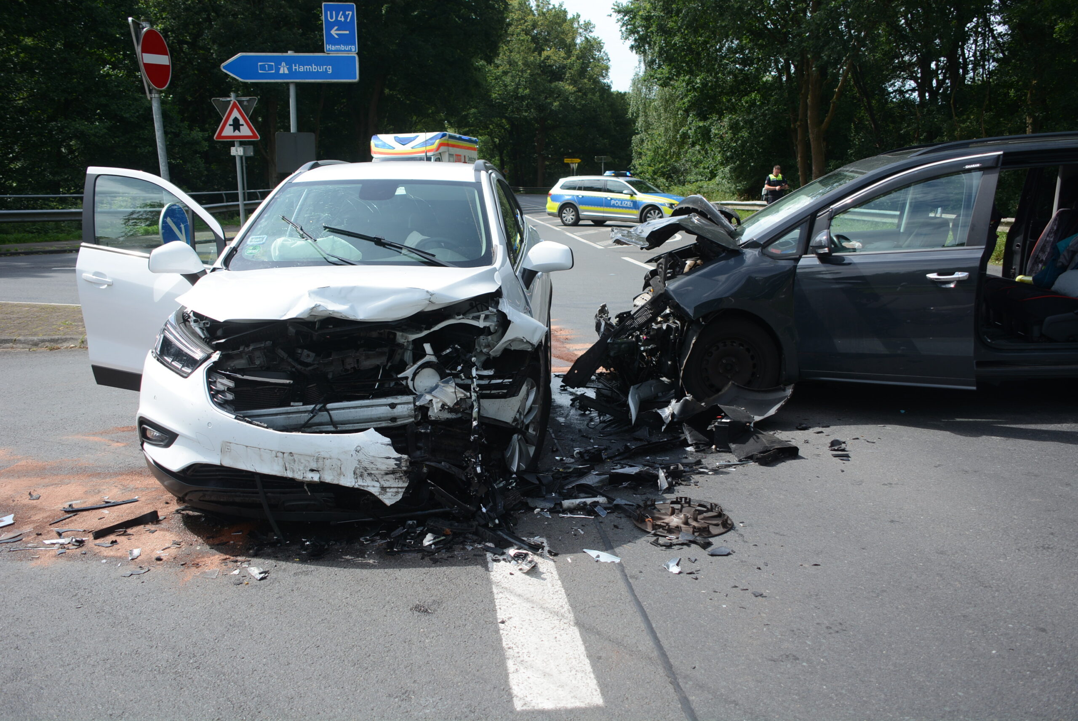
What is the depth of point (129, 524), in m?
3.980
